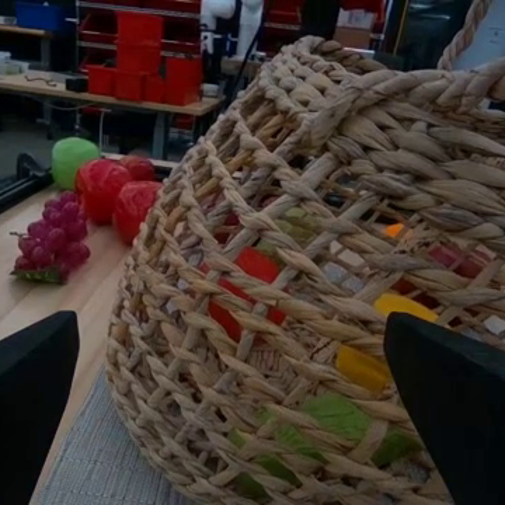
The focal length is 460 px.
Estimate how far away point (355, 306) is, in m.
0.143
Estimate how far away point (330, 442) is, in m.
0.160
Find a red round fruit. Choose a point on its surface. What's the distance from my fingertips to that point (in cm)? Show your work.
Where the fingertips would meet: at (240, 336), depth ≈ 11.0 cm
Red round fruit: at (136, 197), depth ≈ 53.3 cm
Forward = object depth - fingertip depth = 53.3 - 11.0 = 42.3 cm
Right of the fingertips ≈ -8.3 cm
Down from the fingertips ≈ -8.9 cm
Total distance = √(forward² + right² + down²) = √(42.3² + (-8.3)² + (-8.9)²) = 44.0 cm
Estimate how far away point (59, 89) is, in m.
2.270
